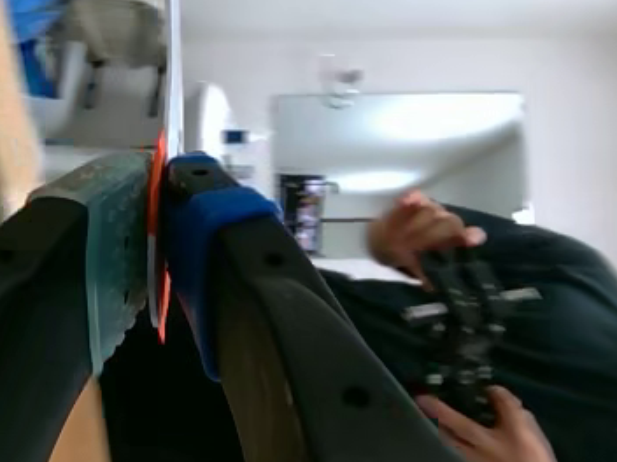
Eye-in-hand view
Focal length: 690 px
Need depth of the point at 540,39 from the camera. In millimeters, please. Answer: 2355 millimeters
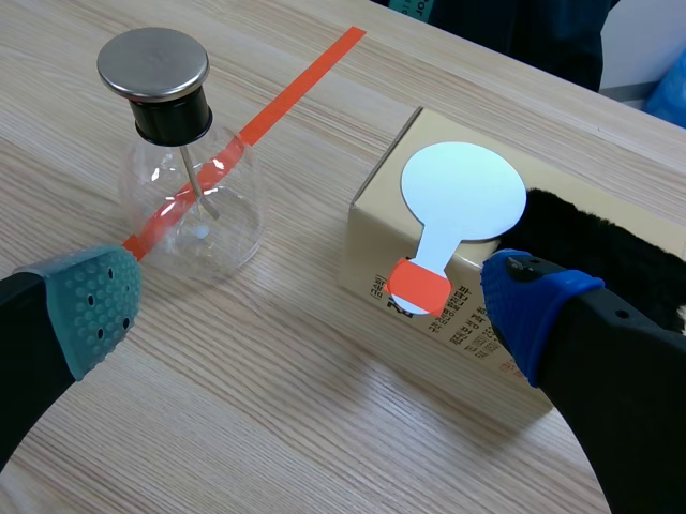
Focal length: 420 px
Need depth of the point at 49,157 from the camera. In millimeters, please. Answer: 359 millimeters
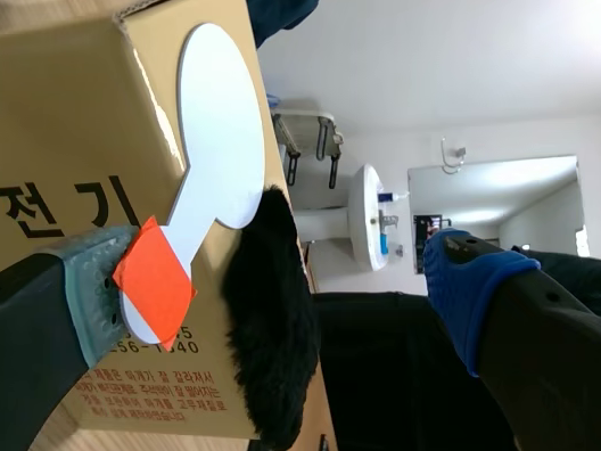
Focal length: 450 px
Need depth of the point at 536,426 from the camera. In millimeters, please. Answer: 81 millimeters
